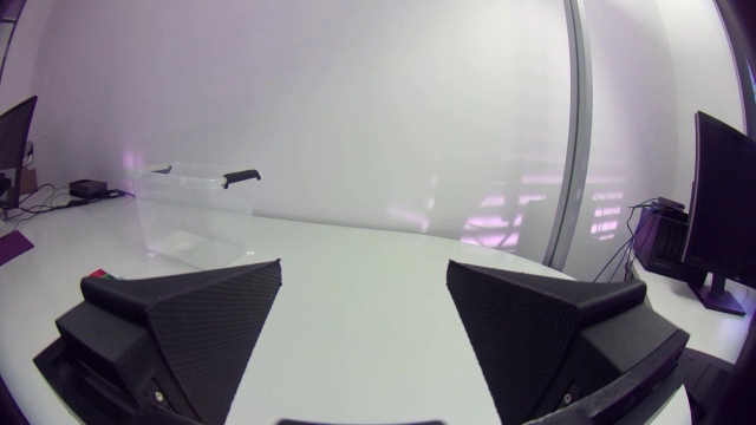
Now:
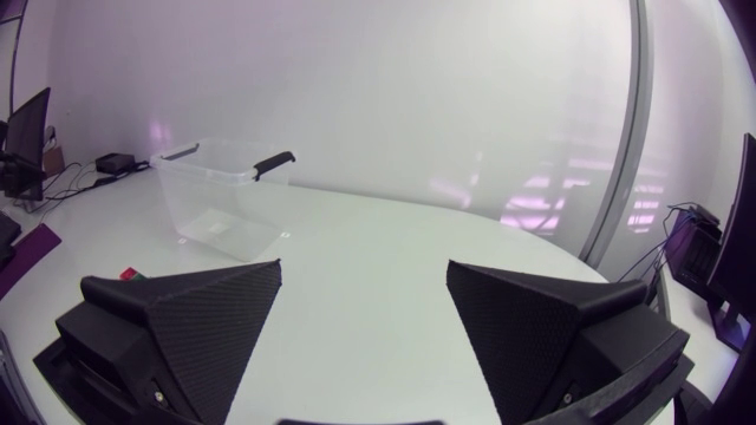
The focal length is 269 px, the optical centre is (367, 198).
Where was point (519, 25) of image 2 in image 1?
[466, 56]
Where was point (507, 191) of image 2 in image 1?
[464, 212]
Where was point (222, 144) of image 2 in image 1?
[193, 167]
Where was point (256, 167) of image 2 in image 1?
[226, 176]
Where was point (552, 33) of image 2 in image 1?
[497, 61]
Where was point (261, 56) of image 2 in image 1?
[232, 90]
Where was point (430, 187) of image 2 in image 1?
[389, 212]
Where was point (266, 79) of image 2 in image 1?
[235, 112]
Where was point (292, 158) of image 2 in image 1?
[257, 176]
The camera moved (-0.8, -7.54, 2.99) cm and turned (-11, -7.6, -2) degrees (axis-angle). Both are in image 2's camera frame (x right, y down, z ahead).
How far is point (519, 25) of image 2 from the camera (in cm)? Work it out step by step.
In image 1: (466, 56)
Lens distortion: too large to triangulate
Depth by eye ≈ 52.8 cm
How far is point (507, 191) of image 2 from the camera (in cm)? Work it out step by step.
In image 1: (464, 212)
Lens distortion: too large to triangulate
Depth by eye ≈ 73.3 cm
